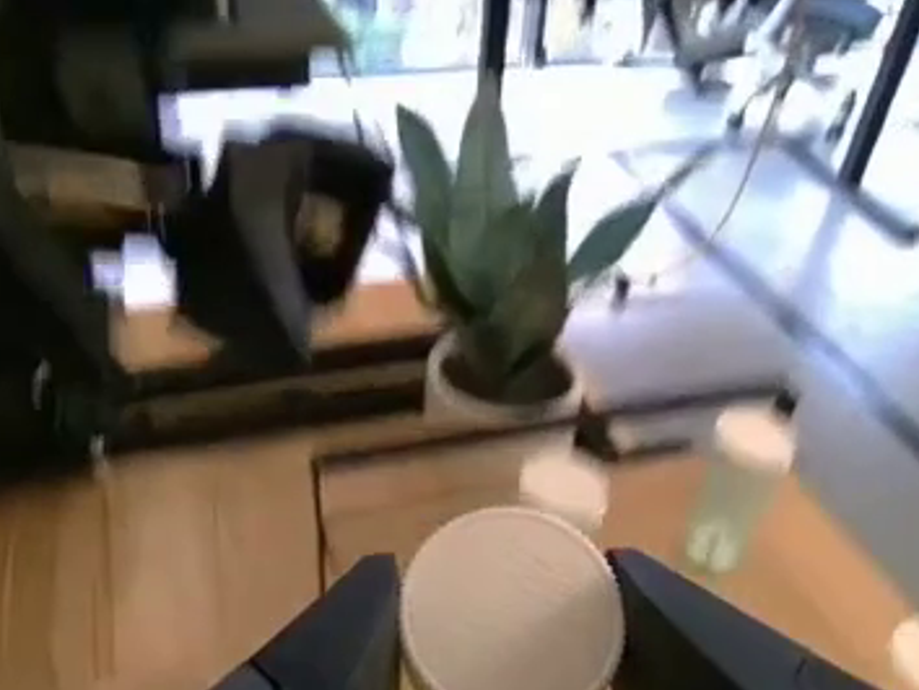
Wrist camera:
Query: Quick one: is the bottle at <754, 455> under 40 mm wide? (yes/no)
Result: Yes.
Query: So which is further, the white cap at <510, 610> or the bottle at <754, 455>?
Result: The bottle.
